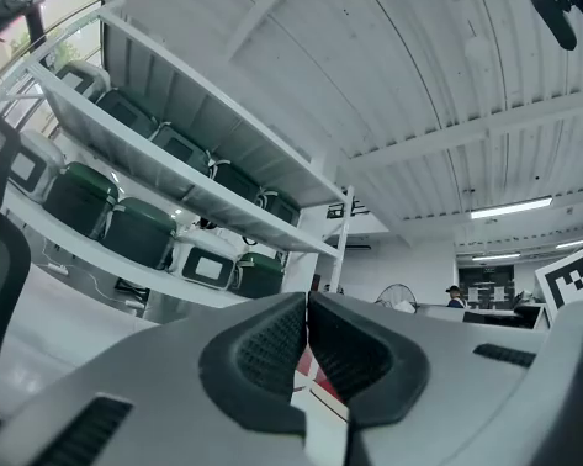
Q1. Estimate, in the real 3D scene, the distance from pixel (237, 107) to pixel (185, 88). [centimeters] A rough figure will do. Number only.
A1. 34

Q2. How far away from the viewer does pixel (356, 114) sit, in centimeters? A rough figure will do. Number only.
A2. 184

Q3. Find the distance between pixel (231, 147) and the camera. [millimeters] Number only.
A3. 1256

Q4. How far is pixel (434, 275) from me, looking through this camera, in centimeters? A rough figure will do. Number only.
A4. 428

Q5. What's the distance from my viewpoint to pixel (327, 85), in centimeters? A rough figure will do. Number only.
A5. 160

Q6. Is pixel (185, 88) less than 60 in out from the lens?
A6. Yes

